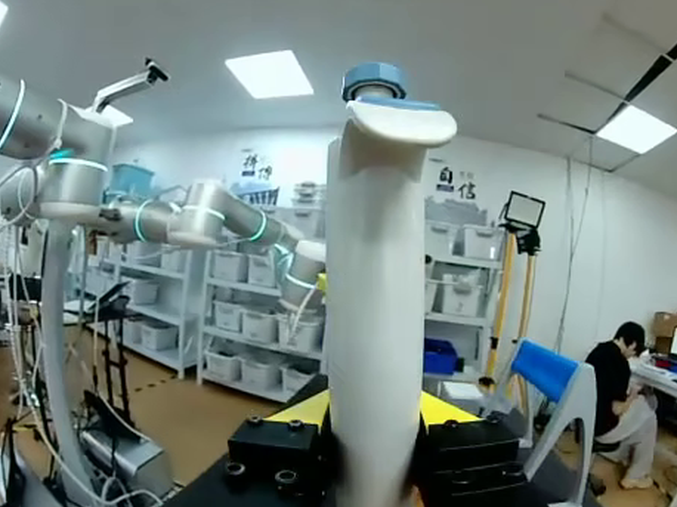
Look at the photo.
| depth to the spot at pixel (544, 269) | 2.37 metres |
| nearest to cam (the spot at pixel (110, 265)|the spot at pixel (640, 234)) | the spot at pixel (640, 234) |
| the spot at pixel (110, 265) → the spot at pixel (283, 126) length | 2.70 metres |
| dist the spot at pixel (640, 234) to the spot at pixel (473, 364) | 2.38 metres |
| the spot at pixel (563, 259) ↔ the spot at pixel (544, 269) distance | 0.24 metres |
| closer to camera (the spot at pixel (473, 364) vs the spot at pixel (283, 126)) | the spot at pixel (473, 364) |
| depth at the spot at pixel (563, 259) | 2.33 metres |
